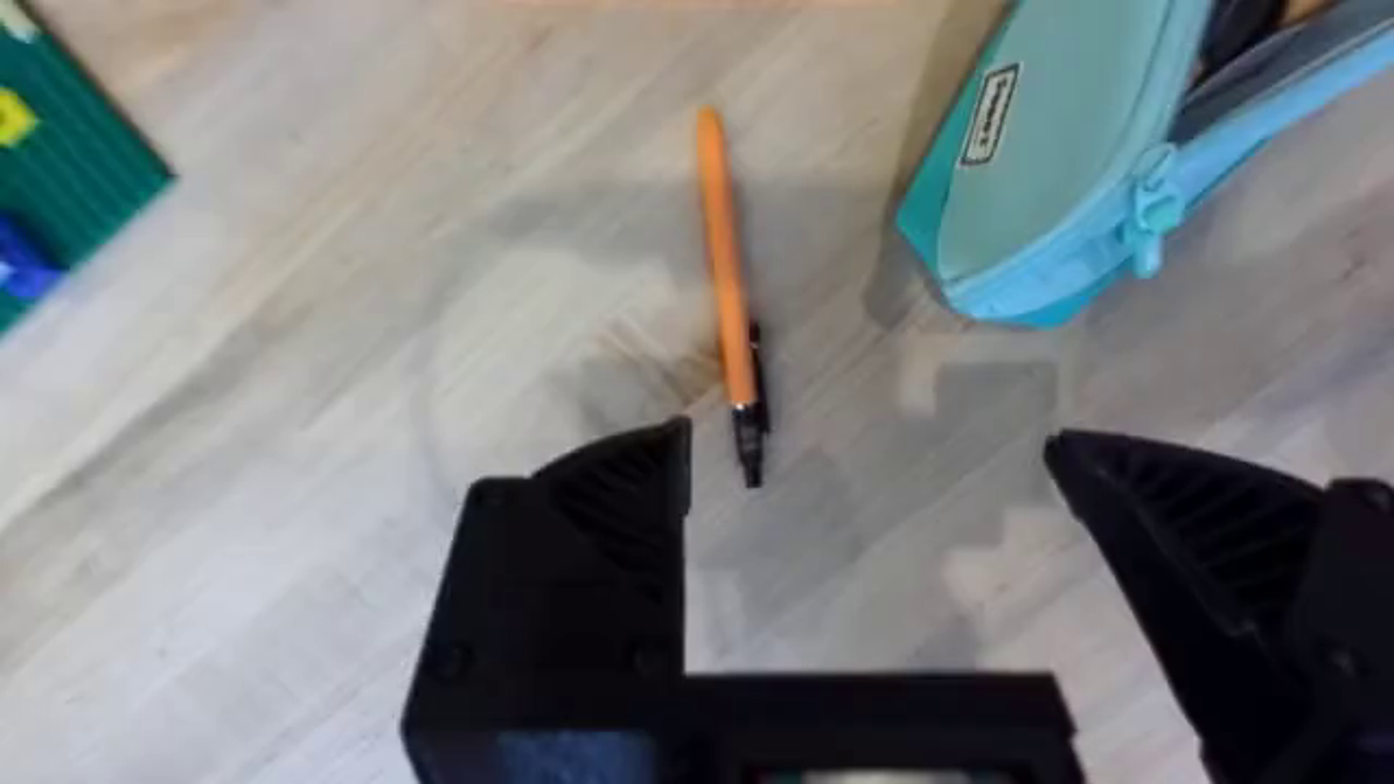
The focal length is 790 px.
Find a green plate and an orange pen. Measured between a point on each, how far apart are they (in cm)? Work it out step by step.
Green plate: pixel (64, 151), depth: about 32.4 cm
Orange pen: pixel (724, 260), depth: about 31.3 cm
Gap across the image: about 27.2 cm
Depth gap = 32.4 - 31.3 = 1.1 cm
Distance = sqrt(gap across the image^2 + depth gap^2) = sqrt(27.2^2 + 1.1^2) = 27.2 cm
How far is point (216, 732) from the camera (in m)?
0.337
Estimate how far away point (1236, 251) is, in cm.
31.8
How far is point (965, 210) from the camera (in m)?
0.277
